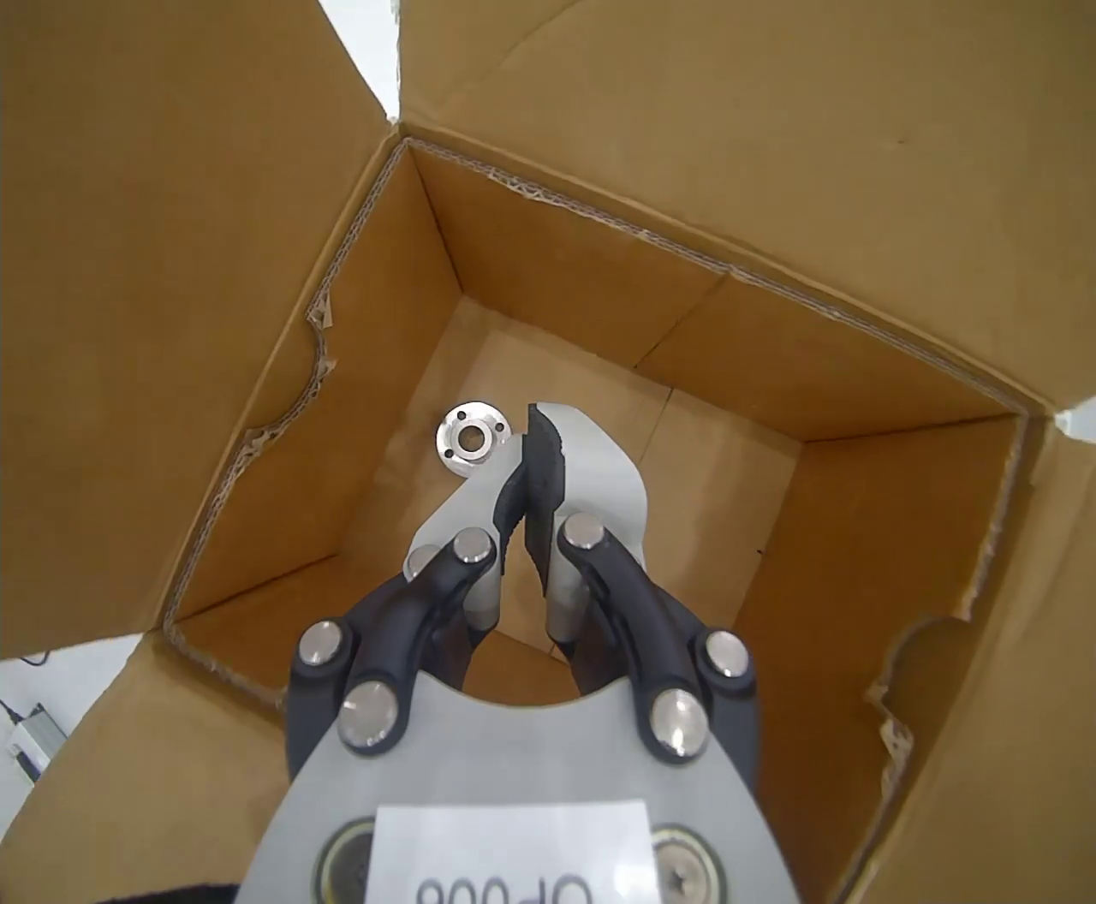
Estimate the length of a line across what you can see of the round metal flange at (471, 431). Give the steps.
True size ≈ 5.5 cm
Edges: (442, 461), (495, 408)
Apparent size = √((495 − 442)² + (461 − 408)²) = 75 px
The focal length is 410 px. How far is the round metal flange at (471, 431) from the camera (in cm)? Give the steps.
Depth = focal length × true size / apparent size = 410 × 5.5 / 75 = 30.1 cm
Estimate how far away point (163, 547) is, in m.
0.145
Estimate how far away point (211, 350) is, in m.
0.134
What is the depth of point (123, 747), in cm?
13.2
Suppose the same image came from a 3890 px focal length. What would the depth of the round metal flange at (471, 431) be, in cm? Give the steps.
Depth = focal length × true size / apparent size = 3890 × 5.5 / 75 = 285.3 cm
